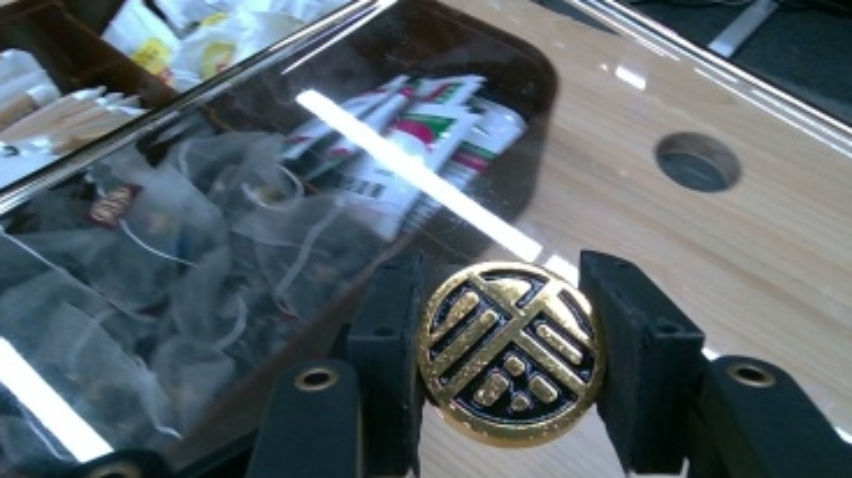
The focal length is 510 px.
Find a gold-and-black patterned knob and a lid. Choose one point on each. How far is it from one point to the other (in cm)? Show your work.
Gold-and-black patterned knob: pixel (511, 358), depth ~ 8.7 cm
Lid: pixel (175, 258), depth ~ 17.5 cm
Offset in the image plane ~ 10.9 cm
Depth offset = 17.5 - 8.7 = 8.8 cm
Total distance = sqrt(offset in the image plane**2 + depth offset**2) = sqrt(10.9**2 + 8.8**2) = 14.0 cm
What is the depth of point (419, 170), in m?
0.216
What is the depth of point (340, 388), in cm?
6.6
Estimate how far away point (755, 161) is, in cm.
29.7
